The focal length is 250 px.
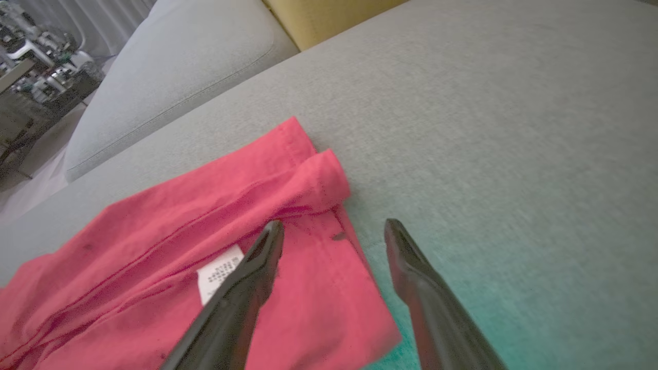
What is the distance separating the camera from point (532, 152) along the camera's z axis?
14.1 cm

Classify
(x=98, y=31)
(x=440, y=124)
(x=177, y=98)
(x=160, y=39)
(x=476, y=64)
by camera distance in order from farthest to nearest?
(x=98, y=31), (x=160, y=39), (x=177, y=98), (x=476, y=64), (x=440, y=124)

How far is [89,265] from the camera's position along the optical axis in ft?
0.532

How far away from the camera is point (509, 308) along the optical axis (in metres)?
0.110

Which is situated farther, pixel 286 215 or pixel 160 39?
pixel 160 39

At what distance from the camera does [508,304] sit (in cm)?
11.0

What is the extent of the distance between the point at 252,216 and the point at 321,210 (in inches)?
1.50

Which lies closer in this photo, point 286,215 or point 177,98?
point 286,215

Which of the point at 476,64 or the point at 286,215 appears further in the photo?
the point at 476,64

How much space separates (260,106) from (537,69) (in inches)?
9.12

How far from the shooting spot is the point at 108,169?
30.6 centimetres

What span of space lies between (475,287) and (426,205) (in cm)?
4.8

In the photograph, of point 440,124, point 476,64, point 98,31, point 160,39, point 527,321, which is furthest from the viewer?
point 98,31

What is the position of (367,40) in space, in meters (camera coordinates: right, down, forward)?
(0.041, -0.179, 0.272)

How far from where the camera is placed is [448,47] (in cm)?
21.7

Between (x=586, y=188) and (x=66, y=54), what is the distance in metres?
3.393

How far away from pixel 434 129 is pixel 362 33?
19.8 cm

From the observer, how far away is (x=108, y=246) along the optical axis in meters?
0.165

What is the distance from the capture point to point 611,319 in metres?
0.097

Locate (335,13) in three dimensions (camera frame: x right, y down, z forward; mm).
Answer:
(10, -307, 398)

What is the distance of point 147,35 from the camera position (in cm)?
77.1

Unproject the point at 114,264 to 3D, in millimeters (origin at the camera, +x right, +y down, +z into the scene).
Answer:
(-130, 35, 151)

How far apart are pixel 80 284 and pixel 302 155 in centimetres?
16.0
